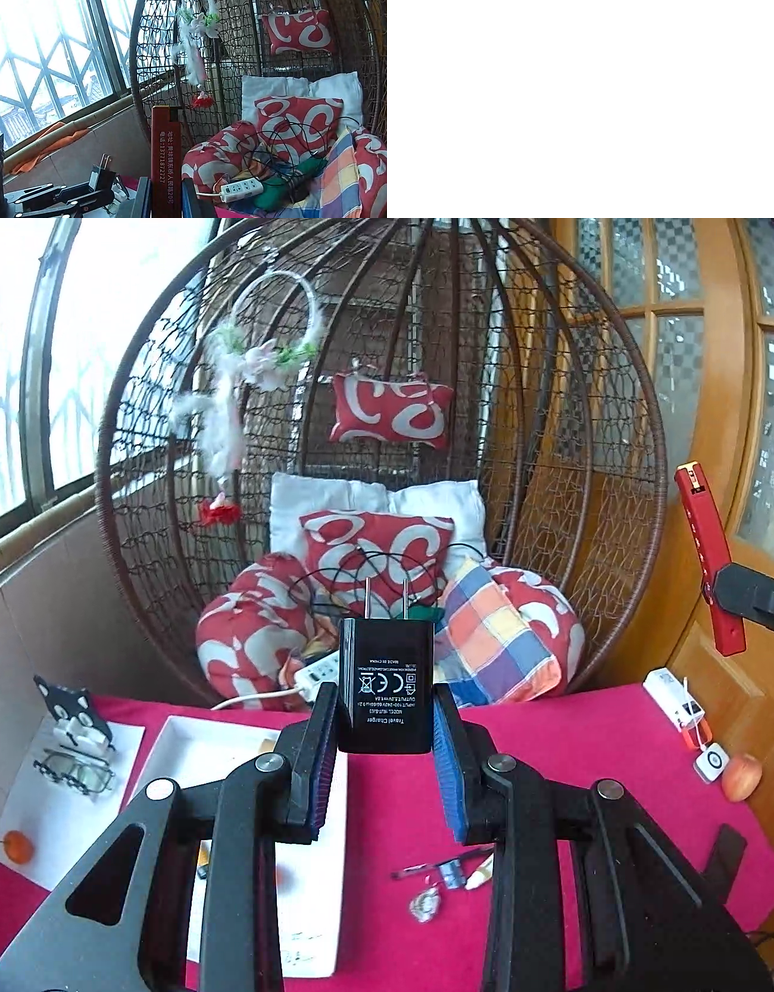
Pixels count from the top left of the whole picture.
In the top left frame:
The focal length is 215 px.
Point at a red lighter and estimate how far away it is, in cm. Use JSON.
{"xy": [166, 172], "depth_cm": 11.7}
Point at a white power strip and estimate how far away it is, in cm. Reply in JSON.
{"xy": [241, 189], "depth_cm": 58.8}
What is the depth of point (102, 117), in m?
0.830
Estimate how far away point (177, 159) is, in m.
0.118
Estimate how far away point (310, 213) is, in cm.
45.7
